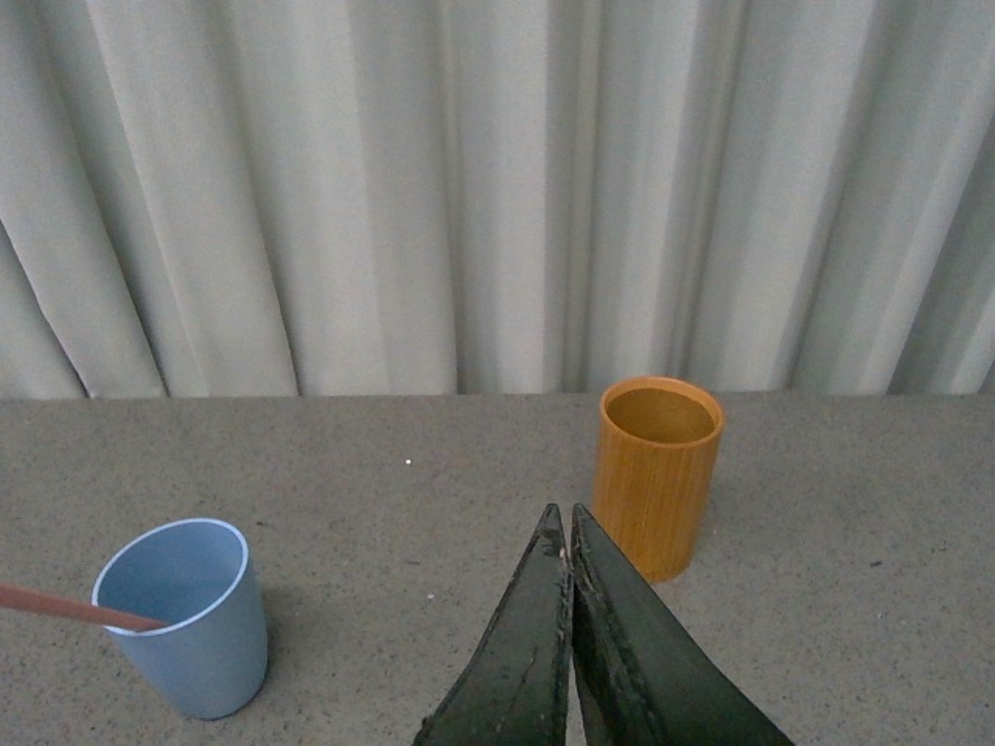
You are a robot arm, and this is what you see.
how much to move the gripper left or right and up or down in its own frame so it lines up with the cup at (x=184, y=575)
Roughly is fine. The in-plane displacement from the gripper axis to the cup at (x=184, y=575) amounts to 20 cm left and 22 cm down.
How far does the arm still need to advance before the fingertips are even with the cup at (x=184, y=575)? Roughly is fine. The approach depth from the fingertips to the cup at (x=184, y=575) is about 19 cm.
